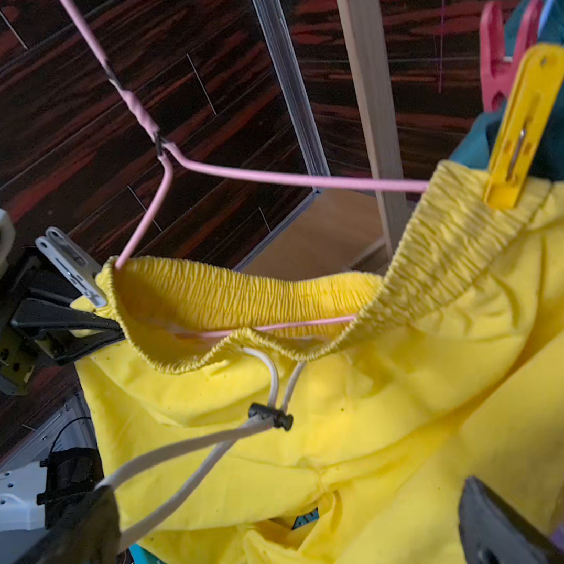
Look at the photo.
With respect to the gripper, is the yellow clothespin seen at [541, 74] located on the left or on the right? right
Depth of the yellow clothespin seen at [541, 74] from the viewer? 13.4 centimeters
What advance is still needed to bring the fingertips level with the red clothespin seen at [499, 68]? 13.2 centimeters
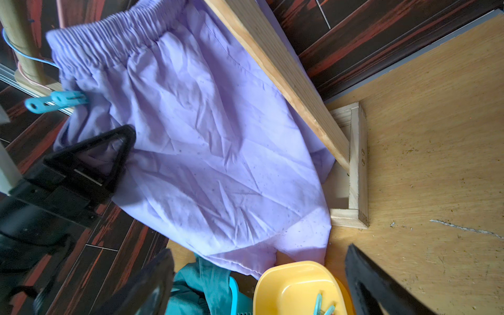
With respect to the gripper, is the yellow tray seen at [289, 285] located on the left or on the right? right
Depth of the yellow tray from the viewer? 34.1 centimeters
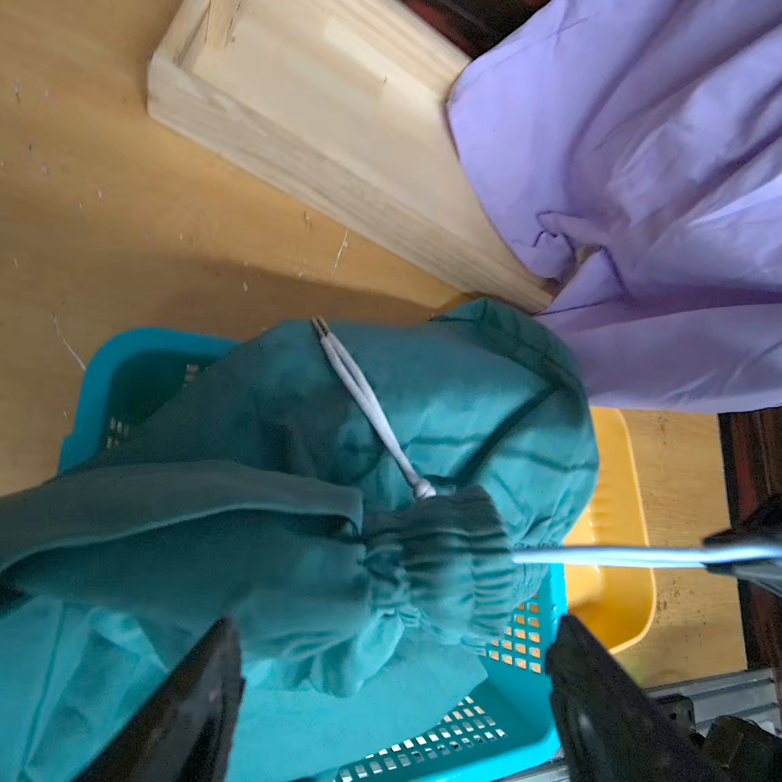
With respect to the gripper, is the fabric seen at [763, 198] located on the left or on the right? right
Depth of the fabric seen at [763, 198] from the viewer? 33.2 centimeters
